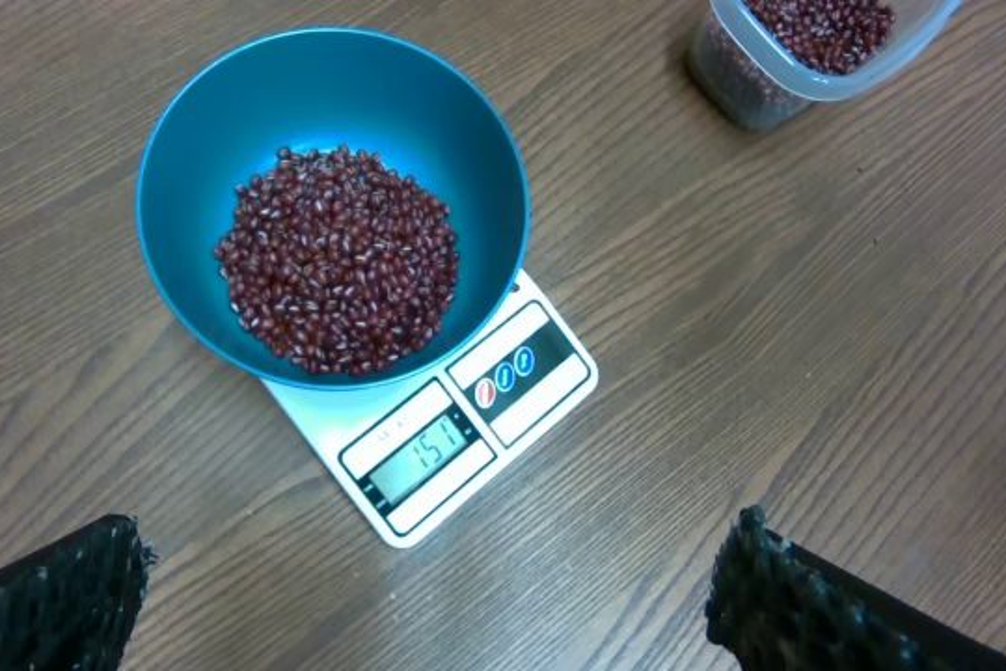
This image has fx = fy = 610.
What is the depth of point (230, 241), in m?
0.304
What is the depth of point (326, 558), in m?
0.320
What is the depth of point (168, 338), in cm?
33.8
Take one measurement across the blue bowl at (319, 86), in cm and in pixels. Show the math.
Actual span ≈ 16.6 cm
Edge pixels: (138, 208), (528, 208)
Span in pixels = 528 - 138 = 390 px
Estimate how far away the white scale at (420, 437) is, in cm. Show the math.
Actual span ≈ 15.2 cm
Edge pixels: (330, 471), (549, 304)
Span in pixels = √((549 - 330)² + (471 - 304)²) = 275 px
Depth = focal length × actual span / span in pixels = 610 × 15.2 / 275 = 33.7 cm
